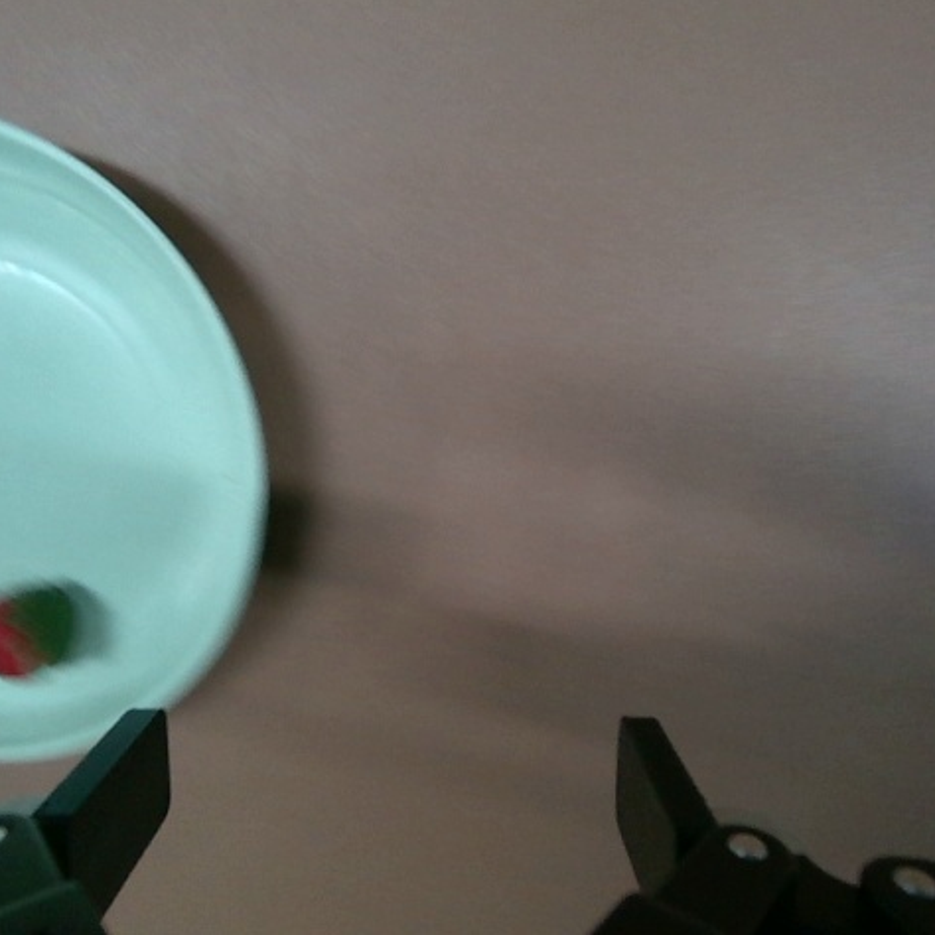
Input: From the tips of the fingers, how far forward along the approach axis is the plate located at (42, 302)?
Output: 79 millimetres.
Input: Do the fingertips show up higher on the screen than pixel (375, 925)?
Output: Yes.
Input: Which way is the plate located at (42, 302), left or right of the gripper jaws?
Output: Left.
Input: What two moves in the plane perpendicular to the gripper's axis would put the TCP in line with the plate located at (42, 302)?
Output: Left 113 millimetres / up 107 millimetres.
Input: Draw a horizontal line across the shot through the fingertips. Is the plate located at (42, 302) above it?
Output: Yes.
